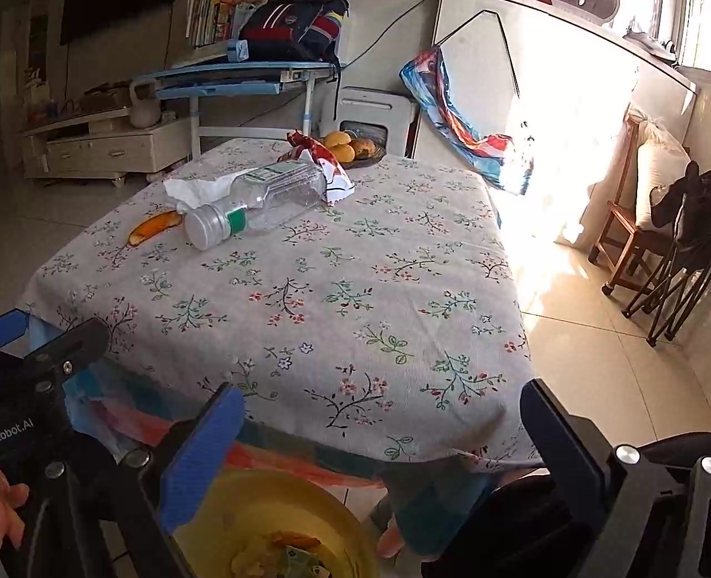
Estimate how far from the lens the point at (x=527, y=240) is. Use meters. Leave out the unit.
1.354
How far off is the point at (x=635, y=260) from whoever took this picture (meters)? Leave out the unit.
1.151
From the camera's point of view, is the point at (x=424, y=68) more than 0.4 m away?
yes
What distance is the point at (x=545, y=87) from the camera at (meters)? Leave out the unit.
0.973
